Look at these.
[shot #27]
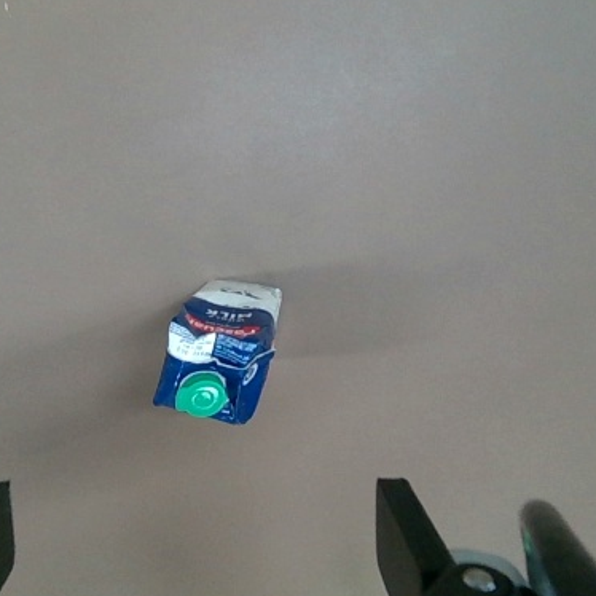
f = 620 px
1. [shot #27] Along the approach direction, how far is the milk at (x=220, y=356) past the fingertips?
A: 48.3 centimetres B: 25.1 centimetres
B
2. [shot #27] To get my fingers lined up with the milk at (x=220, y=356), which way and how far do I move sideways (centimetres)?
0.4 centimetres to the right
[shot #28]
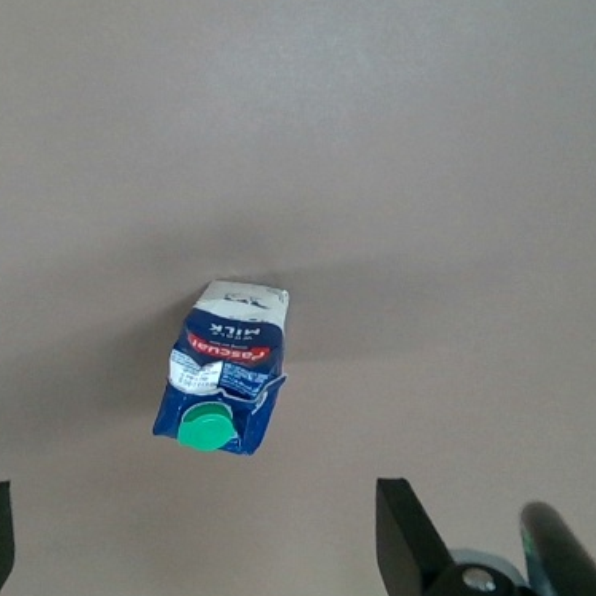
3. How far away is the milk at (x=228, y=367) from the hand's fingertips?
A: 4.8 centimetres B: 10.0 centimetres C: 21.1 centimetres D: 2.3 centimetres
C
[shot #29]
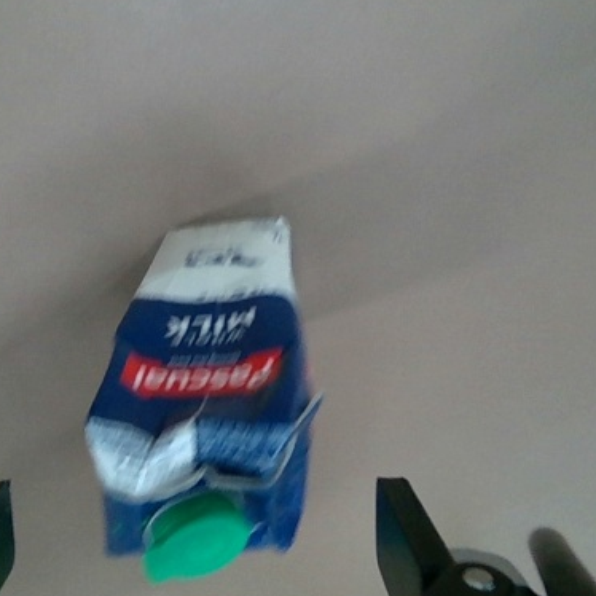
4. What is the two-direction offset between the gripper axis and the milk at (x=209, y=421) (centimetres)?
0.3 centimetres to the right; 1.0 centimetres up
